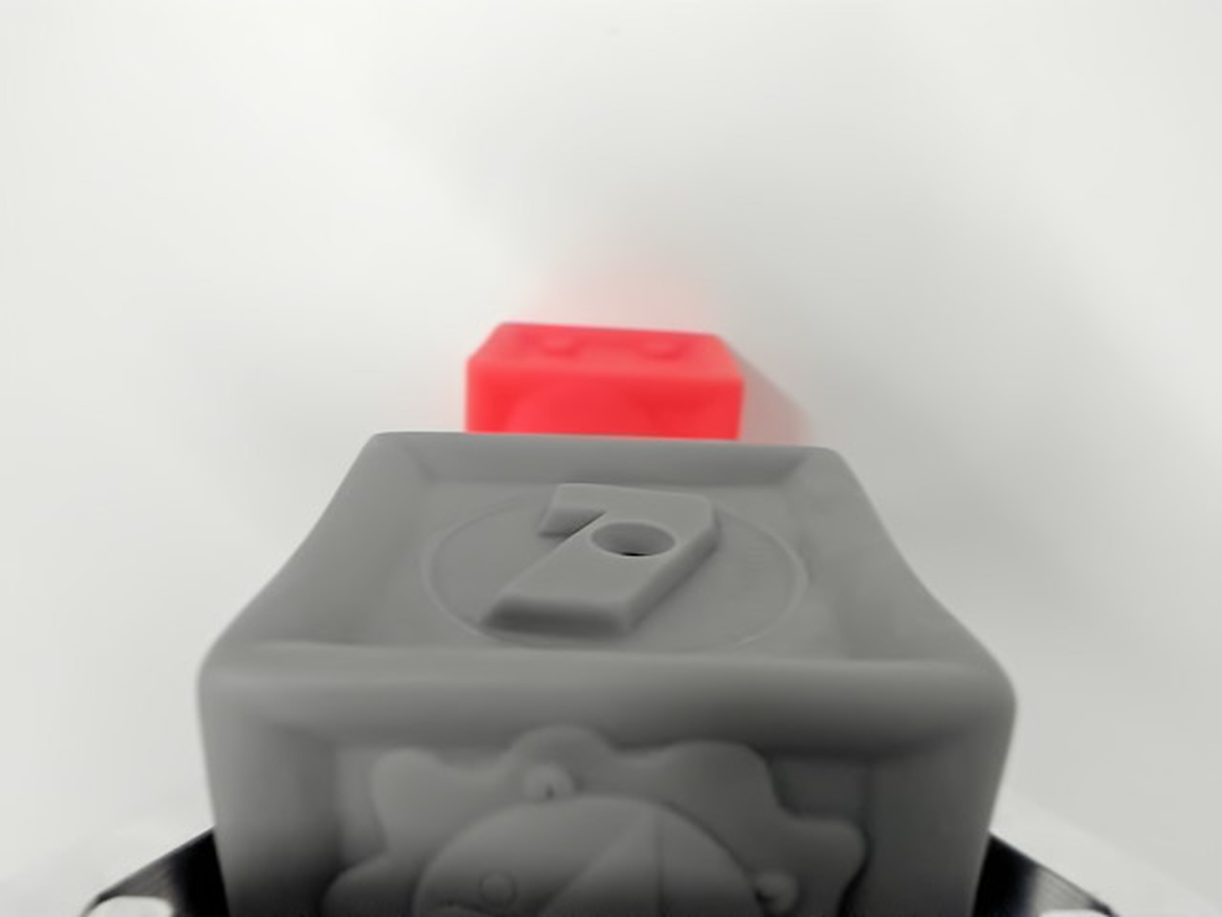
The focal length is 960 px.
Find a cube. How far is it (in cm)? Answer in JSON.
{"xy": [537, 377], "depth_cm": 18.7}
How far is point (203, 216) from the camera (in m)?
0.23
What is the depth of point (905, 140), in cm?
22.4
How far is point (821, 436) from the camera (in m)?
0.24
